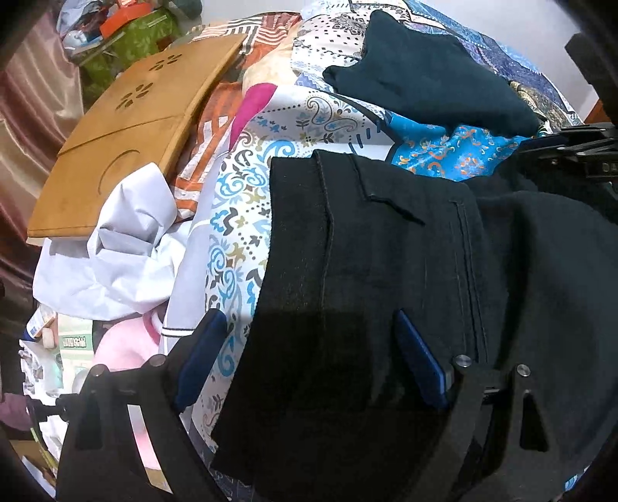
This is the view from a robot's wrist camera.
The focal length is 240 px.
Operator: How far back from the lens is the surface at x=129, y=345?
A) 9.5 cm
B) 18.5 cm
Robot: B) 18.5 cm
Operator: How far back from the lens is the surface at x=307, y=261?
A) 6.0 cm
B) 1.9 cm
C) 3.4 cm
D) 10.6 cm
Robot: D) 10.6 cm
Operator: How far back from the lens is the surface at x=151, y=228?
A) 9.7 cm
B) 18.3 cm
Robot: B) 18.3 cm
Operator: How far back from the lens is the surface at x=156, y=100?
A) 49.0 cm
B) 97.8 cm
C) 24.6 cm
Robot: C) 24.6 cm
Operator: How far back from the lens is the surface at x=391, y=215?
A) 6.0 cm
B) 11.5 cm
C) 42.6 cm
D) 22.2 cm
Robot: B) 11.5 cm
